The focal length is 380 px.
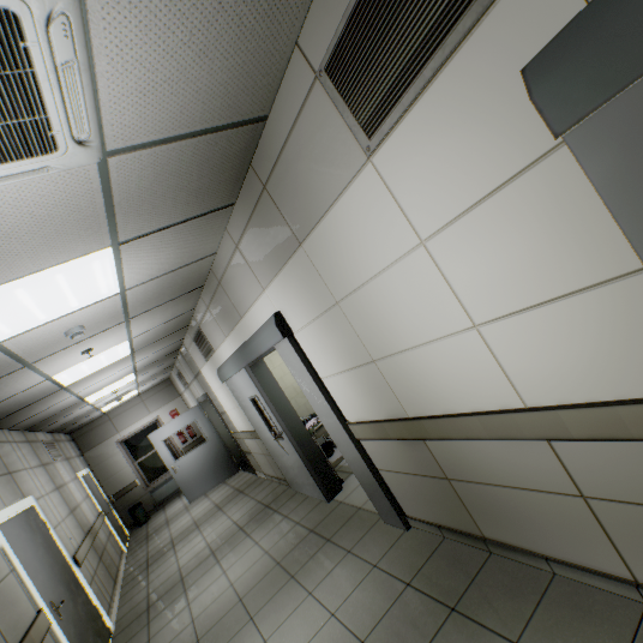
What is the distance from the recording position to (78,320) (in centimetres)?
372

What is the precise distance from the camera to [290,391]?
820 cm

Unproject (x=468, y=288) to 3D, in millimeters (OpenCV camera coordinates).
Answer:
(712, -160, 1817)

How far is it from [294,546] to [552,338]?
13.7ft

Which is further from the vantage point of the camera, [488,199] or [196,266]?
[196,266]

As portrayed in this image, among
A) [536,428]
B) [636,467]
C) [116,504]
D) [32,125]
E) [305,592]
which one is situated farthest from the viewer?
[116,504]

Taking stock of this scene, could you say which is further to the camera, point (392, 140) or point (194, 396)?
point (194, 396)

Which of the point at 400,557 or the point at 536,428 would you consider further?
the point at 400,557

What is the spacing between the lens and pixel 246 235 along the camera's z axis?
3.42 meters

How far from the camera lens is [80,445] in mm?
11589

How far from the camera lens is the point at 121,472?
11.8 meters

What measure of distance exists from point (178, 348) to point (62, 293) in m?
5.54

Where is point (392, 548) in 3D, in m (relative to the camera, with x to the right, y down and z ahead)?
(0.65, 2.04, 3.47)

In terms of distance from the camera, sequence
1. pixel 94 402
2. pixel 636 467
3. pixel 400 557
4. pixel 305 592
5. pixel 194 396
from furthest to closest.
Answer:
pixel 194 396
pixel 94 402
pixel 305 592
pixel 400 557
pixel 636 467

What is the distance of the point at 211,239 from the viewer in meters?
3.69

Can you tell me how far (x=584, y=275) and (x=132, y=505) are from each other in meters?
13.4

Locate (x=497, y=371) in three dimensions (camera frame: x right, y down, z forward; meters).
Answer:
(0.90, 0.25, 1.92)

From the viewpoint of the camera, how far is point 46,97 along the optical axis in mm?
1401

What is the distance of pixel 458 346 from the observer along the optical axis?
2.05 m

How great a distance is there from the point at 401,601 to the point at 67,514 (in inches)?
251

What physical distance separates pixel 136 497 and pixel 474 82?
531 inches

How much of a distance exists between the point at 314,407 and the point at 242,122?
8.63 feet

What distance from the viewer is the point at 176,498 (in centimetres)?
1191
